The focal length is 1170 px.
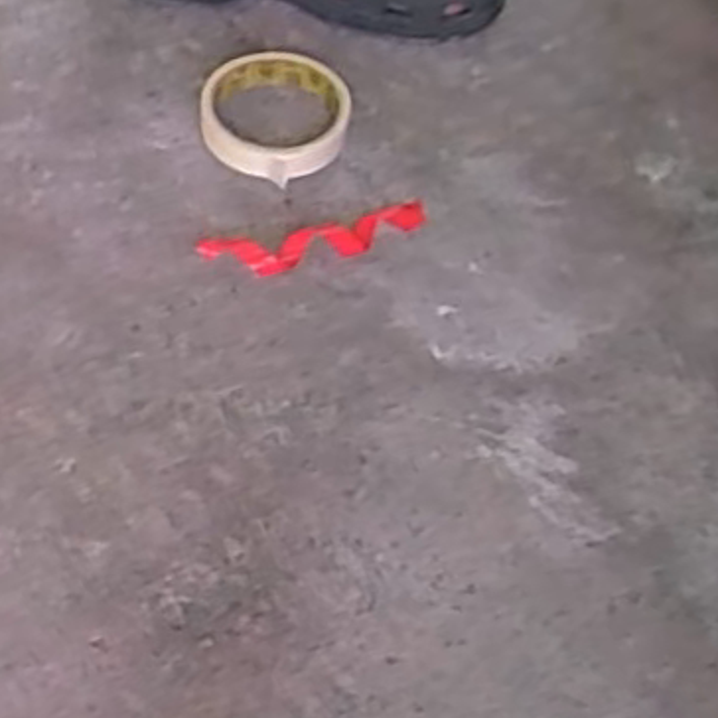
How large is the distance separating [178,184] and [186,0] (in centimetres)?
16.5

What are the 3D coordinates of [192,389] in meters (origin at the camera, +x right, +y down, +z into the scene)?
(-0.085, 0.016, 0.595)

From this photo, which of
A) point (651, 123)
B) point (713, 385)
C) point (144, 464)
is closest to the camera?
point (144, 464)

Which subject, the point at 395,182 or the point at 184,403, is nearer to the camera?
the point at 184,403

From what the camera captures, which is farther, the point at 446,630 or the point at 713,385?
the point at 713,385

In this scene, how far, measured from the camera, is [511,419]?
0.62 meters

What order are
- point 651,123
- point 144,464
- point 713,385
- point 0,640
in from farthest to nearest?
point 651,123
point 713,385
point 144,464
point 0,640

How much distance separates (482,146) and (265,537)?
0.32 m

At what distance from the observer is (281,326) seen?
25.03 inches

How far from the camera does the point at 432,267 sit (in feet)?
2.21

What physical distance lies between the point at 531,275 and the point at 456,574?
0.21m

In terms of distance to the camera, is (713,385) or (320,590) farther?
(713,385)

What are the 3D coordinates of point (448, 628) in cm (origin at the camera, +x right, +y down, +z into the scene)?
(4.1, 12.4, 53.7)

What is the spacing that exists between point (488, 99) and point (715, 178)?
0.486 ft

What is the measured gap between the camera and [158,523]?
547 millimetres

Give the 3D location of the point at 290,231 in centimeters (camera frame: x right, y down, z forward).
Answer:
(-3.9, -7.2, 67.2)

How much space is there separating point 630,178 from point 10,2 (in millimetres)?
417

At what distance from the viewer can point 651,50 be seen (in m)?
0.83

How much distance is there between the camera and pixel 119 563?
53.2 centimetres

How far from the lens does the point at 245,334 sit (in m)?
0.63

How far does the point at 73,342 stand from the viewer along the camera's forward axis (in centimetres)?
60.7

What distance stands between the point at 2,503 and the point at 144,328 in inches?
5.04

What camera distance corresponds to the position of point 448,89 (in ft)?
2.57
